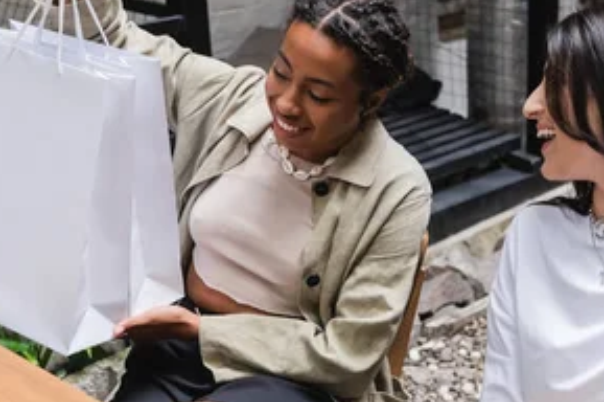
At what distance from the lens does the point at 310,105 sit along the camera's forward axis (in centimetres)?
156

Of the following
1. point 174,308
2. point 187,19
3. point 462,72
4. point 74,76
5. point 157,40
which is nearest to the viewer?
point 74,76

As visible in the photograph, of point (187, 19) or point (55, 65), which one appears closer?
point (55, 65)

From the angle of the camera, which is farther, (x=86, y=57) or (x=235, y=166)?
(x=235, y=166)

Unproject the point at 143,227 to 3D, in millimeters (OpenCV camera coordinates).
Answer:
(-198, 33, 1436)

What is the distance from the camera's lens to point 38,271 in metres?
1.41

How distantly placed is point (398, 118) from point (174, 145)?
2138 millimetres

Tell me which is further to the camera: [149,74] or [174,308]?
[174,308]

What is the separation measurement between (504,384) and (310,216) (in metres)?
0.44

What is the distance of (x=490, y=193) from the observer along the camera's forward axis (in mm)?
3636

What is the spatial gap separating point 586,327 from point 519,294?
99 millimetres

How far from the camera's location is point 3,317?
1.48 meters

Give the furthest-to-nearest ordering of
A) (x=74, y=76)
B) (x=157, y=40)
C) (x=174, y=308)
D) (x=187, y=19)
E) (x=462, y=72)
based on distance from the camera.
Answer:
(x=462, y=72) → (x=187, y=19) → (x=157, y=40) → (x=174, y=308) → (x=74, y=76)

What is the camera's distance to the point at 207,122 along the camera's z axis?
182 centimetres

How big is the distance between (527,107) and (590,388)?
13.1 inches

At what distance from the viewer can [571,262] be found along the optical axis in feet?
4.40

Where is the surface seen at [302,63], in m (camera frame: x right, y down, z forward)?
(0.00, -0.18, 1.53)

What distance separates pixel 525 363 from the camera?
1.34 metres

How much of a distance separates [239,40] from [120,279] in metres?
3.30

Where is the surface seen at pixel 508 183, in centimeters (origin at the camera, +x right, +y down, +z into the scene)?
(68, -6, 370)

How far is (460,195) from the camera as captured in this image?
11.9ft

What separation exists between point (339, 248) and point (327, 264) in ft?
0.12

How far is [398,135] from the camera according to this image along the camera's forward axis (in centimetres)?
389
